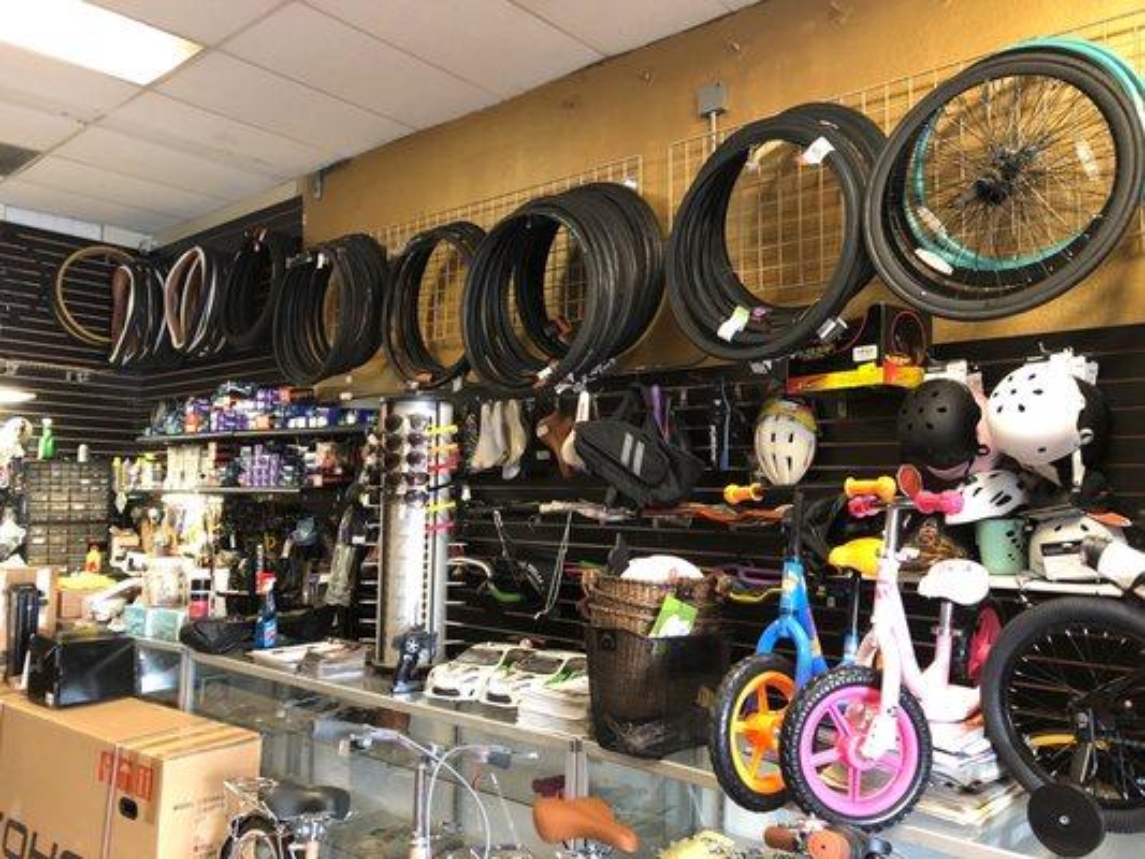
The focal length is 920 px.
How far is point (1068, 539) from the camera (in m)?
2.047
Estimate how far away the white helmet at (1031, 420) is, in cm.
199.9
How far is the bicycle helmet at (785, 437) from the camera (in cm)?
268.0
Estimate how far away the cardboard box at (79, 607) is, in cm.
431.6
